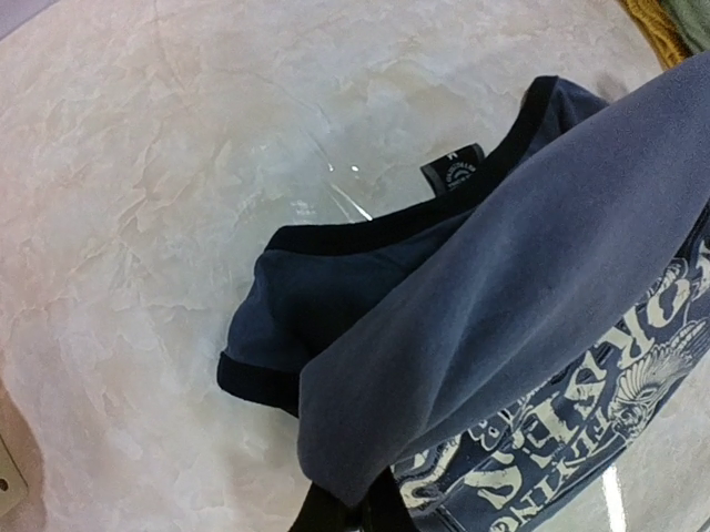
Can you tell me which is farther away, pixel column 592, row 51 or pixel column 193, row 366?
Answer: pixel column 592, row 51
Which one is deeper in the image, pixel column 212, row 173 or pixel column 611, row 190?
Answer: pixel column 212, row 173
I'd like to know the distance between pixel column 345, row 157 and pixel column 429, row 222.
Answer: 0.057 m
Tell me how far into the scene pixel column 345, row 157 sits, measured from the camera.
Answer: 0.201 m
